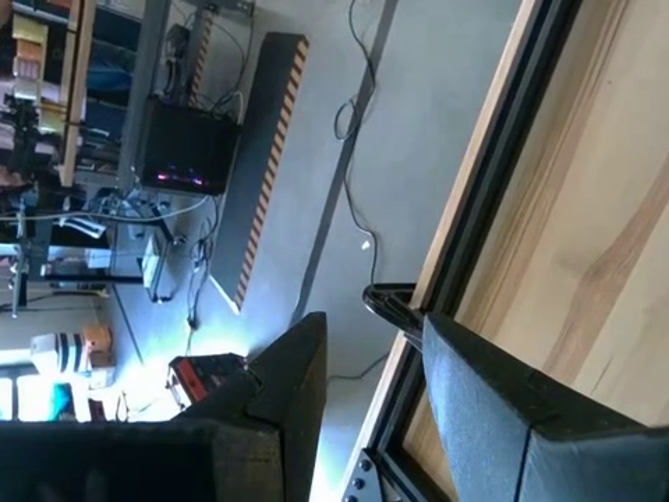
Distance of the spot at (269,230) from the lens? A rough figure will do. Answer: 236 cm
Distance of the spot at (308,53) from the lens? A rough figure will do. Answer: 216 cm
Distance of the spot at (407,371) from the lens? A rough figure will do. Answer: 36 cm
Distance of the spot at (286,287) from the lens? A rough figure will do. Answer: 220 cm
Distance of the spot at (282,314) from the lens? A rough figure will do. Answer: 221 cm
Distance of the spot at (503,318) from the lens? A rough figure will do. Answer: 31 cm
